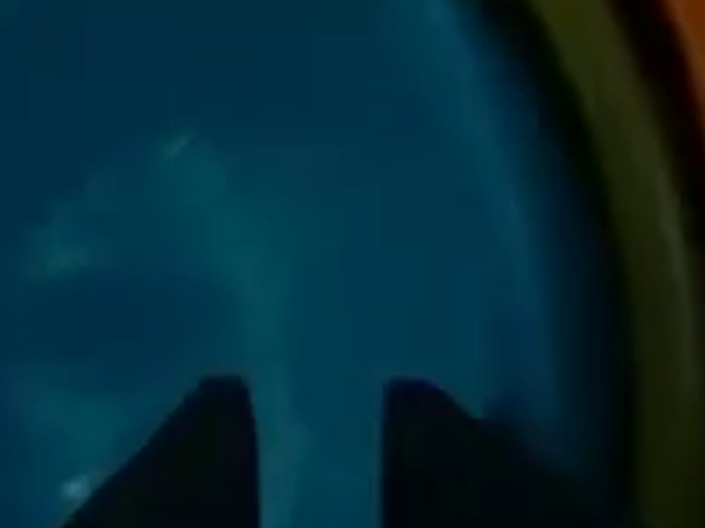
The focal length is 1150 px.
Can you tell how far the blue bowl at column 235, row 175 is from the camera? Round it.
About 16 cm.
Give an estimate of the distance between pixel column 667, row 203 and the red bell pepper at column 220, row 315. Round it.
I can't tell, because I don't see any red bell pepper.
Camera-to-pixel column 111, row 40 range? Round it.
I'd say 16 cm.
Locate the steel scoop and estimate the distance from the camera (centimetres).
I don't see the steel scoop anywhere in the frame.
